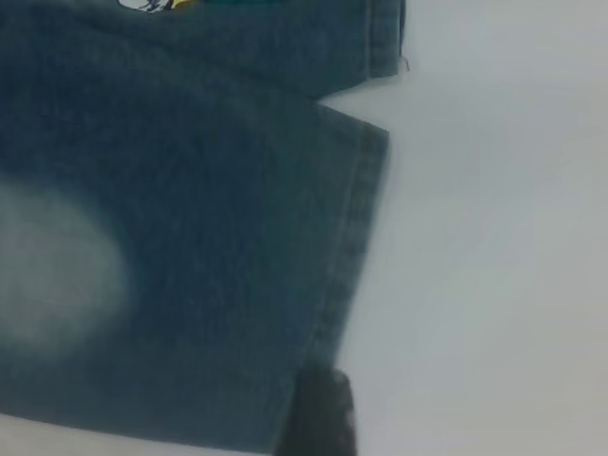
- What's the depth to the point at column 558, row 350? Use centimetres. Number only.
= 44.5
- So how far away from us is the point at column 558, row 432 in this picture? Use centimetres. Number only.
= 43.3
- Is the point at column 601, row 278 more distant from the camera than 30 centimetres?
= Yes
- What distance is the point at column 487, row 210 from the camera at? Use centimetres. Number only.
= 47.2
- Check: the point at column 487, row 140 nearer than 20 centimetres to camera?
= No
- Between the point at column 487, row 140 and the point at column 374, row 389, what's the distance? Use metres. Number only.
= 0.149
